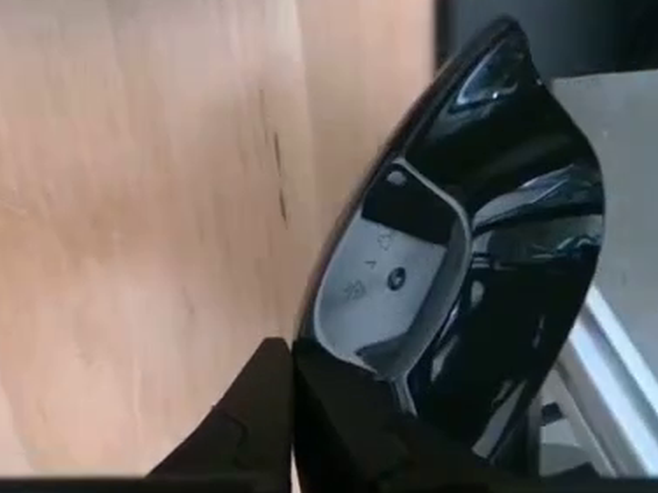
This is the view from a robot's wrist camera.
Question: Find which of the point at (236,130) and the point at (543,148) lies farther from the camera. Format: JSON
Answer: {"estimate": "point at (236,130)"}

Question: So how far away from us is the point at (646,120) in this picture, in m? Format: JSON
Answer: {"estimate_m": 0.187}

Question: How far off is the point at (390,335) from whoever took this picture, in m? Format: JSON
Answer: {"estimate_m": 0.108}

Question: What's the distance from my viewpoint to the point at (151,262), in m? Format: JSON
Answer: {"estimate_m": 0.142}

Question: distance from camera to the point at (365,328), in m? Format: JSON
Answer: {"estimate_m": 0.105}

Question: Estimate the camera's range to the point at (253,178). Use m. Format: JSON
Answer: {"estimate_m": 0.148}

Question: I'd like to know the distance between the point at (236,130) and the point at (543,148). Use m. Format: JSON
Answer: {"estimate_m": 0.070}

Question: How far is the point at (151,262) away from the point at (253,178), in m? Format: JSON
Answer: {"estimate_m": 0.034}

